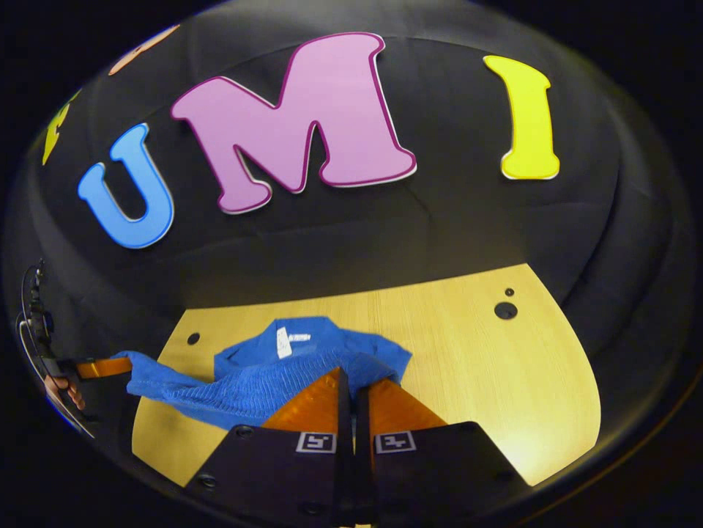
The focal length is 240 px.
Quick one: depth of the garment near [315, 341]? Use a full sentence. The distance from the camera to the garment near [315, 341] comes out to 47.8 centimetres.
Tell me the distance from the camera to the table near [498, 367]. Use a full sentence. Looking through the camera, the table near [498, 367] is about 33.1 centimetres away.
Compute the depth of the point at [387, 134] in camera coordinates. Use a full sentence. The distance from the camera to the point at [387, 134] comes out to 29.7 centimetres.
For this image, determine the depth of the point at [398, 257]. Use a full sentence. The depth of the point at [398, 257] is 49.5 centimetres.
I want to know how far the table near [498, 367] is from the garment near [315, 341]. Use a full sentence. The real-world distance between the table near [498, 367] and the garment near [315, 341] is approximately 38.1 centimetres.
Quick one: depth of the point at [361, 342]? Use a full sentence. From where the picture was taken, the point at [361, 342] is about 44.9 centimetres away.
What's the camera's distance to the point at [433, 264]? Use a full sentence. The depth at the point at [433, 264] is 51.5 centimetres.
